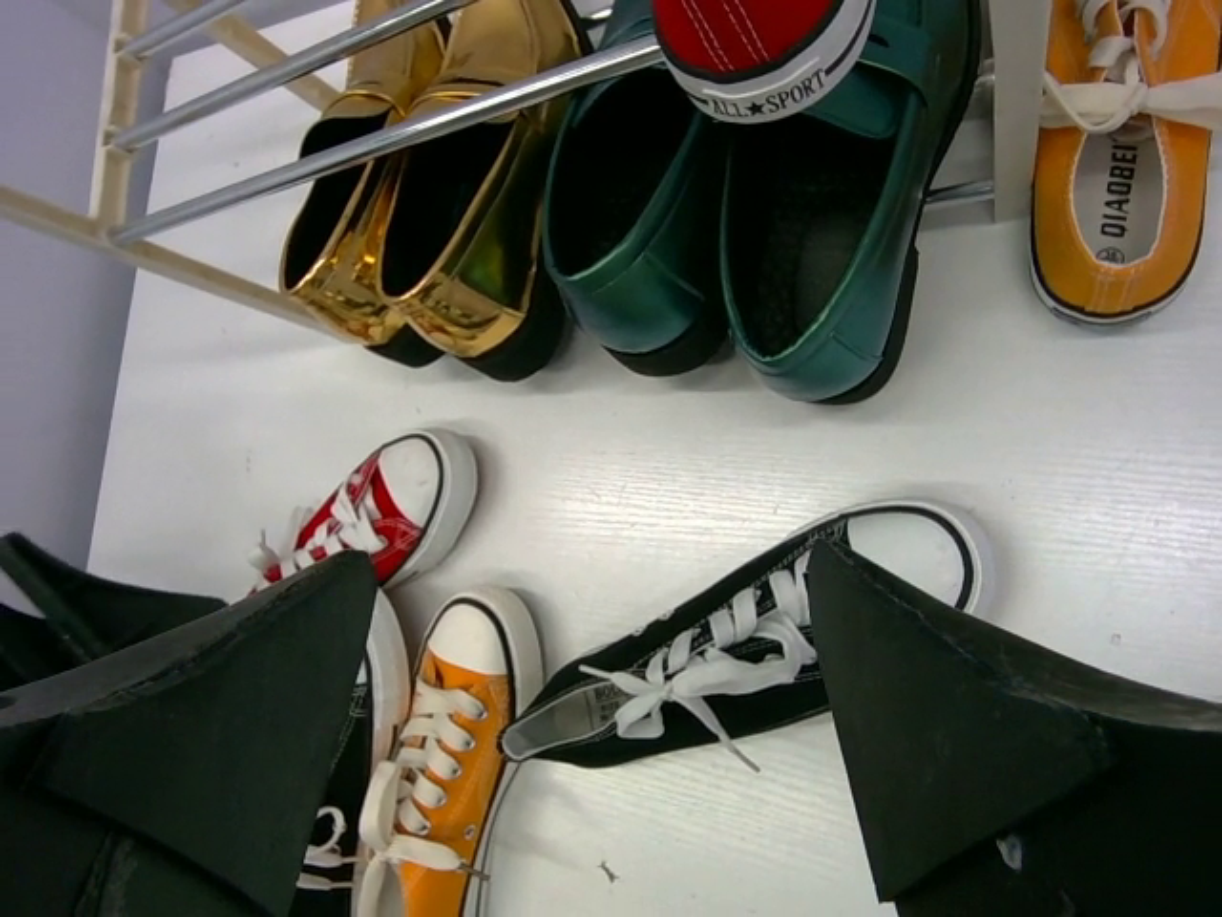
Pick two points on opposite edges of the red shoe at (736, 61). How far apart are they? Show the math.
Actual span ≈ 5.5 cm
Opposite edges: (667, 61), (854, 61)
Span in pixels = 854 - 667 = 187 px
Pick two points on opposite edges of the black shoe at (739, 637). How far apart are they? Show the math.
Actual span ≈ 7.5 cm
Opposite edges: (710, 586), (789, 722)
Span in pixels = √((789 - 710)² + (722 - 586)²) = 157 px
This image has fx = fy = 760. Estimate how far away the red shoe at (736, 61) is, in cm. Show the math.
Distance = focal length · actual span / span in pixels = 760 · 5.5 / 187 = 22.4 cm
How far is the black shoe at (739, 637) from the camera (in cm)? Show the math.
Distance = focal length · actual span / span in pixels = 760 · 7.5 / 157 = 36.3 cm
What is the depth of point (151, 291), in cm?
71.4
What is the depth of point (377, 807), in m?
0.41
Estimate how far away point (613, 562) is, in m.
0.46
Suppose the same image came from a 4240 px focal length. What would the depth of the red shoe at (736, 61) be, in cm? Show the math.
Distance = focal length · actual span / span in pixels = 4240 · 5.5 / 187 = 124.7 cm
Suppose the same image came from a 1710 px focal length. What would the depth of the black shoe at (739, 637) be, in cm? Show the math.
Distance = focal length · actual span / span in pixels = 1710 · 7.5 / 157 = 81.7 cm
